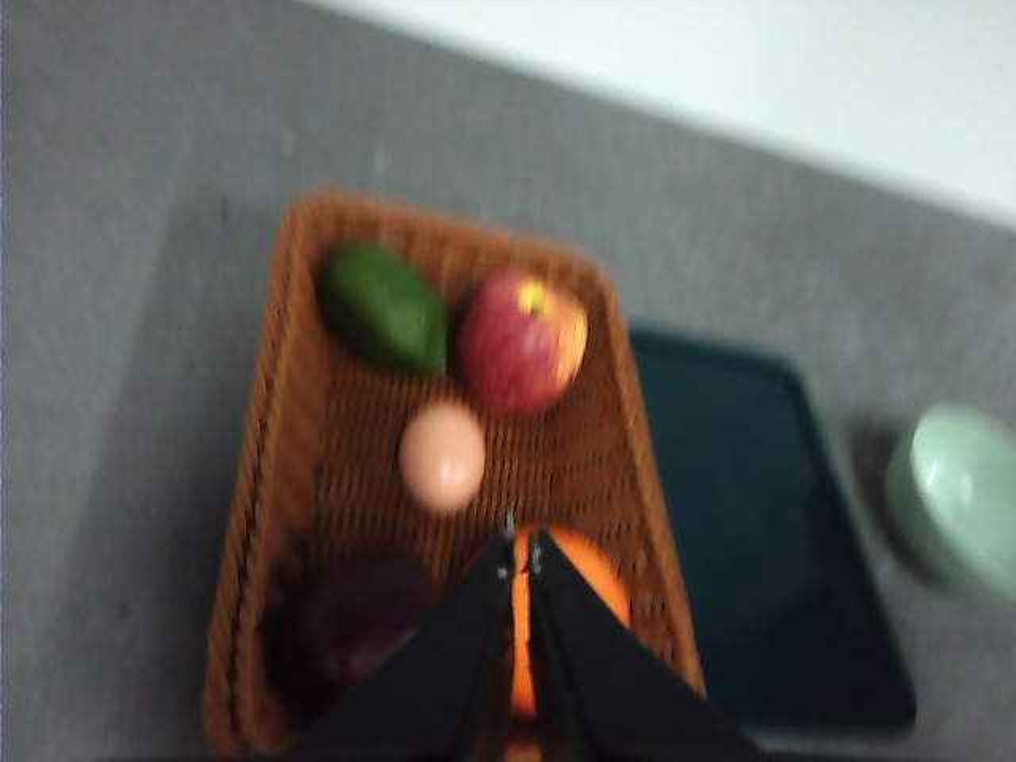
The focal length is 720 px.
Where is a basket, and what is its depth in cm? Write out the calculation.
Pixel: (319, 496)
Opposite edges: (237, 482), (647, 422)
Apparent size = sqrt((647 - 237)^2 + (482 - 422)^2) = 414 px
Physical size ≈ 20.8 cm
Distance from the camera = focal length * physical size / apparent size = 720 * 20.8 / 414 = 36.2 cm
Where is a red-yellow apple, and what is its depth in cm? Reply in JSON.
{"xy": [519, 350], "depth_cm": 37.3}
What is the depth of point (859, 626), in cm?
44.9
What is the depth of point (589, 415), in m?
0.410
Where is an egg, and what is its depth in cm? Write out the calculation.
Pixel: (442, 453)
Opposite edges: (442, 402), (442, 515)
Apparent size = 515 - 402 = 113 px
Physical size ≈ 5.8 cm
Distance from the camera = focal length * physical size / apparent size = 720 * 5.8 / 113 = 37.0 cm
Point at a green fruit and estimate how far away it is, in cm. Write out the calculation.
Pixel: (378, 305)
Opposite edges: (329, 258), (445, 367)
Apparent size = sqrt((445 - 329)^2 + (367 - 258)^2) = 159 px
Physical size ≈ 8.3 cm
Distance from the camera = focal length * physical size / apparent size = 720 * 8.3 / 159 = 37.6 cm
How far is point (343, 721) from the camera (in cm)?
7.4
